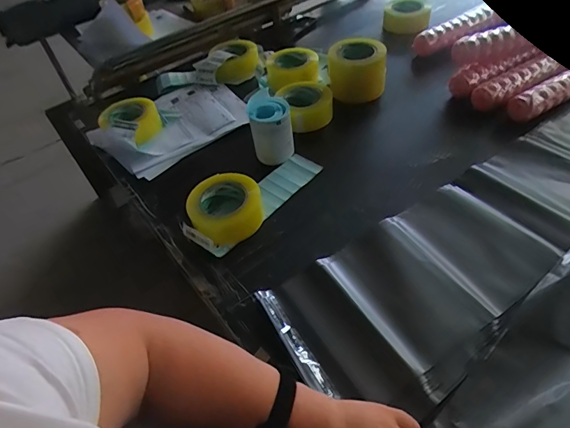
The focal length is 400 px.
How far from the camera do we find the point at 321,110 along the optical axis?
844mm

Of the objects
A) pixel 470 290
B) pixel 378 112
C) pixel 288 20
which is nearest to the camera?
pixel 470 290

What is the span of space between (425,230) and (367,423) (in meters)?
0.335

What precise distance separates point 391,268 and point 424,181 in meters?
0.198

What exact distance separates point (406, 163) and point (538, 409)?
1.458ft

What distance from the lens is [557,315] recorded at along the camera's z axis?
1.617ft

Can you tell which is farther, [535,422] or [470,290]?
[470,290]

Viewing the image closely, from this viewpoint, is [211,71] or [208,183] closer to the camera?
[208,183]

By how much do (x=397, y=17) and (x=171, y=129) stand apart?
2.338 feet

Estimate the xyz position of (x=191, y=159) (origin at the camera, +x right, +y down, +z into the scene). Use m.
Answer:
(-0.197, -0.114, 0.838)

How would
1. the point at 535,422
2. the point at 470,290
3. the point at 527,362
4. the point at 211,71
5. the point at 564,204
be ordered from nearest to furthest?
the point at 535,422
the point at 527,362
the point at 470,290
the point at 564,204
the point at 211,71

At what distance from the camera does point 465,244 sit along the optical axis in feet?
2.032

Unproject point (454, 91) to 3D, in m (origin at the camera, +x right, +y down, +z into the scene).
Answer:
(0.368, -0.267, 0.866)

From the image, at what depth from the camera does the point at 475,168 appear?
2.302ft

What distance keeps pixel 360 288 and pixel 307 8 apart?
1087 mm

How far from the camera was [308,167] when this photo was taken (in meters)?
0.777

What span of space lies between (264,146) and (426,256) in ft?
1.159

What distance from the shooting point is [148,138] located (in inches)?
35.19

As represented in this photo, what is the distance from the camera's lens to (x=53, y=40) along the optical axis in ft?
4.176

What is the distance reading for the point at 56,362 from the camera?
0.227m

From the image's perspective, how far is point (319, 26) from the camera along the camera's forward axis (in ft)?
4.064

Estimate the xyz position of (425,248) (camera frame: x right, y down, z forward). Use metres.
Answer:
(0.219, 0.054, 0.619)

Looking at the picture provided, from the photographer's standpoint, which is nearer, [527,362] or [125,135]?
[527,362]
